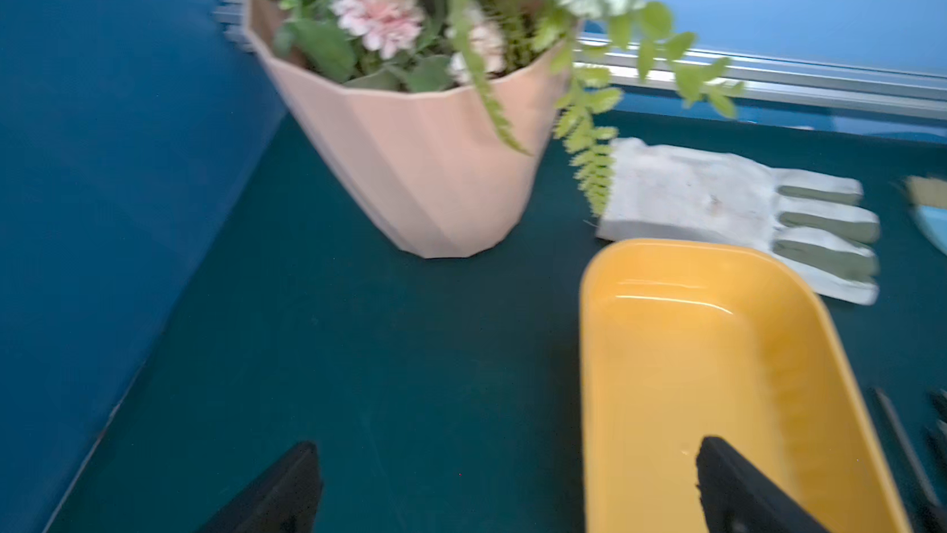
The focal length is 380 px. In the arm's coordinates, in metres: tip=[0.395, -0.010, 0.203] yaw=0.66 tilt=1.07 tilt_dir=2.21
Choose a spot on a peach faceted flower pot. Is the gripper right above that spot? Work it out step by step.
Peach faceted flower pot: pixel (431, 164)
Going straight down, the gripper lands at: (501, 467)
Gap right in the picture ≈ -0.042 m
Gap up in the picture ≈ 0.128 m
Picture right, in the arm's axes = (cos(yaw), sin(yaw)) = (cos(0.66), sin(0.66)) = (0.790, 0.613)
Picture up, in the arm's axes = (-sin(yaw), cos(yaw)) = (-0.613, 0.790)
Move = gap right · picture right + gap up · picture up = -0.042 · (0.790, 0.613) + 0.128 · (-0.613, 0.790) = (-0.112, 0.075) m
Goal = tip + move = (0.395, -0.010) + (-0.112, 0.075) = (0.283, 0.065) m
Length of the move = √((-0.112)² + 0.075²) = 0.135 m
Lined up (within 0.02 m)? 0.135 ≥ 0.02, so no
